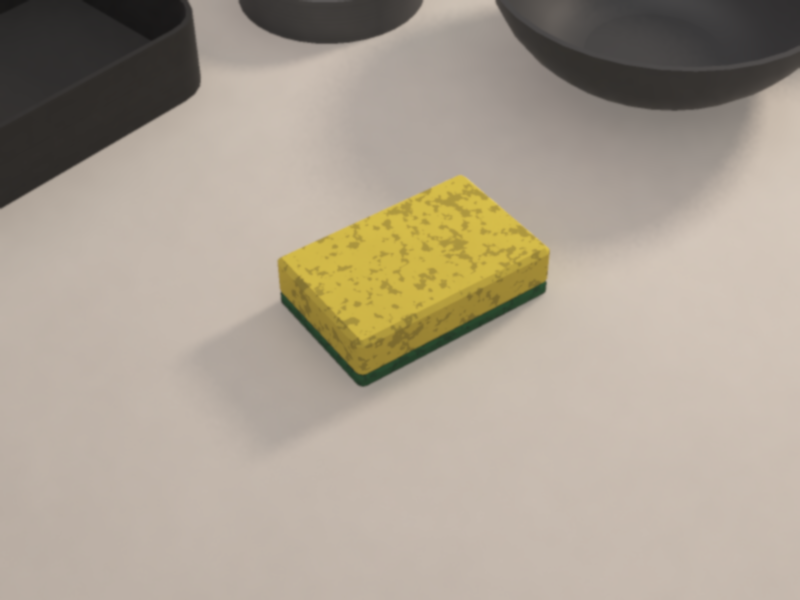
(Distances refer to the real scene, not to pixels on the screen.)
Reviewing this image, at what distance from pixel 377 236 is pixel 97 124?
0.503 ft

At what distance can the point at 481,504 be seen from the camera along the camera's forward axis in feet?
1.561

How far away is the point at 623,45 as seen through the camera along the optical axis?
26.39 inches

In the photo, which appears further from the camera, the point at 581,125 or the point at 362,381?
the point at 581,125

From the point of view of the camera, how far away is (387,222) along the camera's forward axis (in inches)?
21.49

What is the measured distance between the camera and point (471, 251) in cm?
53.3

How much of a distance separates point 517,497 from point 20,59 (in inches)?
13.69

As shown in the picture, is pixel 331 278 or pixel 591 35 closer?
pixel 331 278

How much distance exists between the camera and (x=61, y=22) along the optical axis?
68.9 cm

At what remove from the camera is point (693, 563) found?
458mm

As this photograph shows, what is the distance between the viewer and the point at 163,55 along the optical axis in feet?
2.033

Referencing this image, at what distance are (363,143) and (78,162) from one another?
0.420 ft

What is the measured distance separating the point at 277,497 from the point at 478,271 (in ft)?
0.387

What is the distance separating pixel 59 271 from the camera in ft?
1.843

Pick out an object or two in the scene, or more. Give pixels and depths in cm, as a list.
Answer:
- sponge (412, 278): 52.2 cm

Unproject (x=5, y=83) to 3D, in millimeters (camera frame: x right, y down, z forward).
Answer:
(-188, -103, 651)

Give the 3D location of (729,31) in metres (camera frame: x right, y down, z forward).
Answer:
(0.163, -0.133, 0.677)

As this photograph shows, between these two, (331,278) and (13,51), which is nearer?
(331,278)
